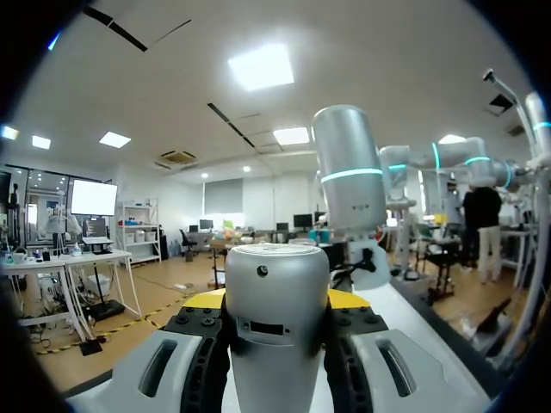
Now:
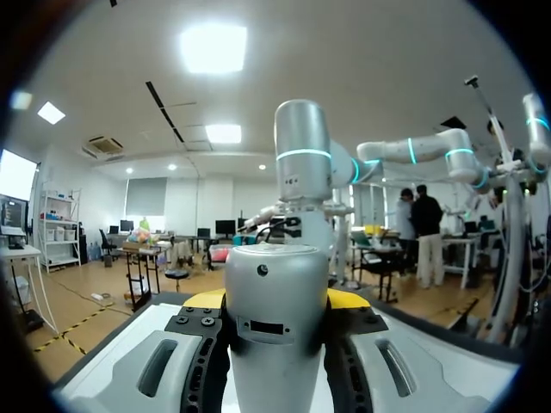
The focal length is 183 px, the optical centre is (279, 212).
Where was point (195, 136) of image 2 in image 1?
[264, 141]
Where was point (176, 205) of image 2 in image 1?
[254, 202]
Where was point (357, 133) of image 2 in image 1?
[415, 122]
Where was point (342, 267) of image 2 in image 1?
[406, 257]
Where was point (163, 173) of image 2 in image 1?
[238, 174]
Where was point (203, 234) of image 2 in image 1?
[282, 228]
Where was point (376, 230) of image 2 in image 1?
[444, 219]
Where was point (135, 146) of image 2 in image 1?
[208, 155]
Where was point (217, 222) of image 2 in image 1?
[295, 216]
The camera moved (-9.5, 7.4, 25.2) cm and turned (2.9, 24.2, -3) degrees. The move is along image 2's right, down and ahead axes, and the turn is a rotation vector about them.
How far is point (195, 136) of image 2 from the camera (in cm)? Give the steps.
Same point in image 1: (264, 141)
Lens distortion: too large to triangulate
Depth ≈ 287.1 cm
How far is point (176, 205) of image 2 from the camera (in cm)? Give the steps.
Same point in image 1: (254, 202)
Lens distortion: too large to triangulate
Depth ≈ 446.9 cm
